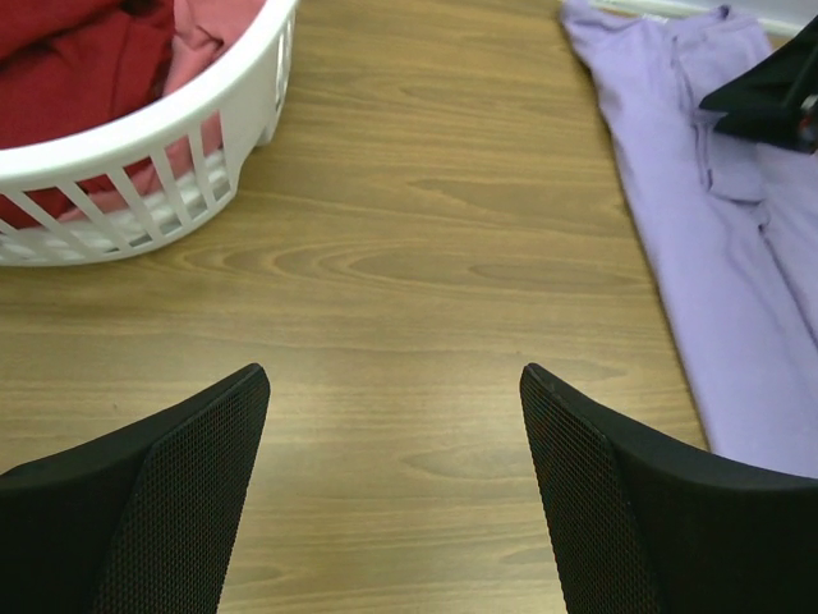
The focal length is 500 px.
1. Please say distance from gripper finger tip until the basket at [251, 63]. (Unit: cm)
17.6 centimeters
